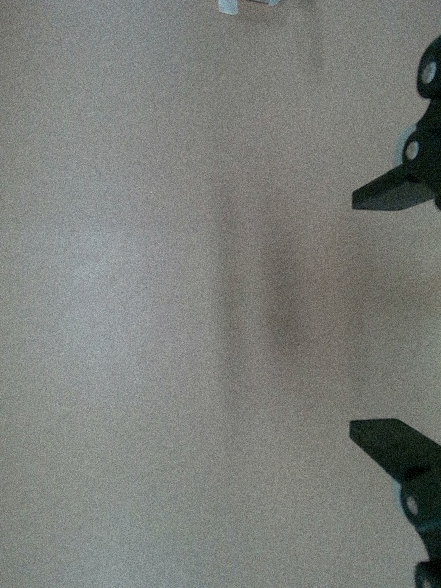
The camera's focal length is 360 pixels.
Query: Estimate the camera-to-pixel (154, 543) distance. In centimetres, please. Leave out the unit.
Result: 52.6
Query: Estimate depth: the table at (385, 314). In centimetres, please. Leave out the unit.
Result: 60.5
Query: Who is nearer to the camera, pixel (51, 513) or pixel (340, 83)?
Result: pixel (51, 513)
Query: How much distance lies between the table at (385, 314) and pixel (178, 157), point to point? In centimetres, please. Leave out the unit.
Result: 42.8
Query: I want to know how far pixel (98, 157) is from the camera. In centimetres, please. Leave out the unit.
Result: 51.4
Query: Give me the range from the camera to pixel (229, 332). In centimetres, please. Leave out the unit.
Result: 55.0
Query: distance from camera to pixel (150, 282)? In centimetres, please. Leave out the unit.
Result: 52.7
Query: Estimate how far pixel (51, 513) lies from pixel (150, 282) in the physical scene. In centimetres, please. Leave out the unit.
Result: 35.4
